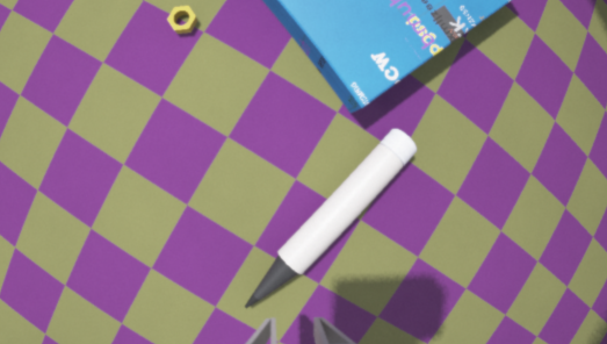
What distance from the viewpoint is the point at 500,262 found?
20.9cm

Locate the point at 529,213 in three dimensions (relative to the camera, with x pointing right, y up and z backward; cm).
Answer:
(14.2, -2.3, -21.0)

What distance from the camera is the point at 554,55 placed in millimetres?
208

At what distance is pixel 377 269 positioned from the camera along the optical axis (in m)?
0.201

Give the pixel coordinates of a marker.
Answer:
(337, 212)

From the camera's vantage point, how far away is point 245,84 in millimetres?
189

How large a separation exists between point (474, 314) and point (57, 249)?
0.250m

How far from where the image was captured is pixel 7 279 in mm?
178

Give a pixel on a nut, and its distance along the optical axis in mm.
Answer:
(179, 13), 180 mm

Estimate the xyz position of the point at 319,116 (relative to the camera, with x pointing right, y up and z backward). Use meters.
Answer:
(0.008, 0.028, -0.194)

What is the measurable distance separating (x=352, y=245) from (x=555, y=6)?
8.36 inches

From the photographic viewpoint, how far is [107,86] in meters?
0.181

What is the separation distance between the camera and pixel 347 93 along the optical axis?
0.575 feet

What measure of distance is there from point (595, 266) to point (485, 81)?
162 mm

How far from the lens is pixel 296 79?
192mm
